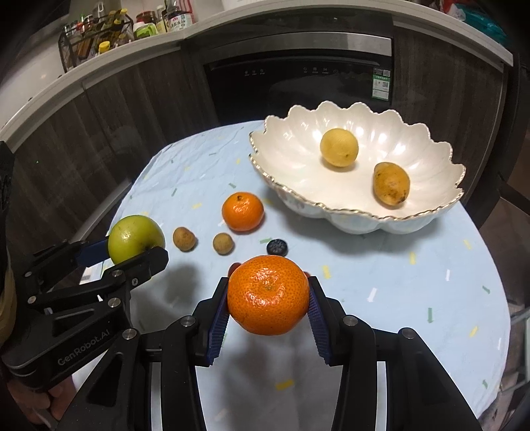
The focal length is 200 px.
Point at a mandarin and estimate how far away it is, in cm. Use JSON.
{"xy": [268, 295], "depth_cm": 9.1}
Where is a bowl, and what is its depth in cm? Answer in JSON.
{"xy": [298, 133], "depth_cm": 30.4}
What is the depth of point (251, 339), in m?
0.15
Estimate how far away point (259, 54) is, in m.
0.42
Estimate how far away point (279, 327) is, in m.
0.09
